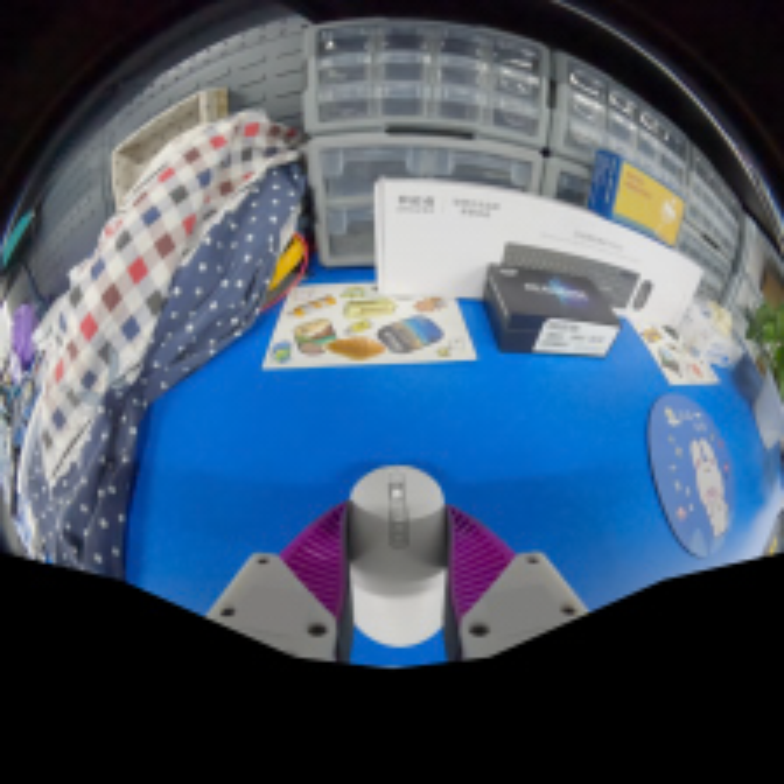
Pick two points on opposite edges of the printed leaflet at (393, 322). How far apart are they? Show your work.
True size ≈ 21.0 cm
Edge pixels: (276, 328), (465, 319)
Size in pixels = √((465 - 276)² + (328 - 319)²) = 189 px
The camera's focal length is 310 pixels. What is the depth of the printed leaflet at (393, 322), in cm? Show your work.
Distance = focal length · true size / size in pixels = 310 · 21.0 / 189 = 34.4 cm
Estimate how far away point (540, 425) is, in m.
0.241
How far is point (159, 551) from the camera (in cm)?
16.0
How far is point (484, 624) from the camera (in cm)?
6.3
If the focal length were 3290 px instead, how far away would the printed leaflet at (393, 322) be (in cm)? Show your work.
Distance = focal length · true size / size in pixels = 3290 · 21.0 / 189 = 365.6 cm
